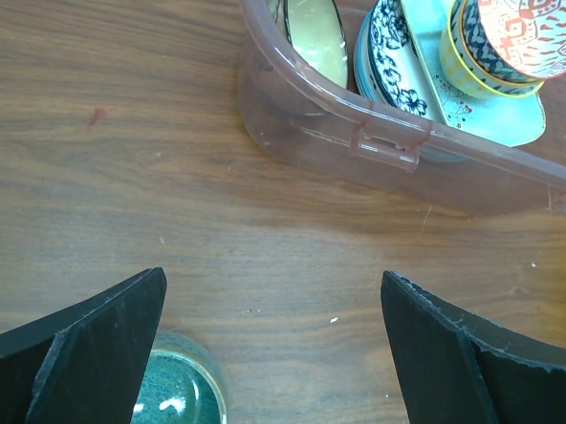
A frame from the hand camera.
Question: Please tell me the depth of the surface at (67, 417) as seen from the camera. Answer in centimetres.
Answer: approx. 8.4 cm

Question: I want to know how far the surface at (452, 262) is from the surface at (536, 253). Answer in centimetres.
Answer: approx. 13.2 cm

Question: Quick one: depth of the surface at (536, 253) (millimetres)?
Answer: approx. 449 mm

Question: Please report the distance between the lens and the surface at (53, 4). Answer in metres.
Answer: approx. 0.347 m

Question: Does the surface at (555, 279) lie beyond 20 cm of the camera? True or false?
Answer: true

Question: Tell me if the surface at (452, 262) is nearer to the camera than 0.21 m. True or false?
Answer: false

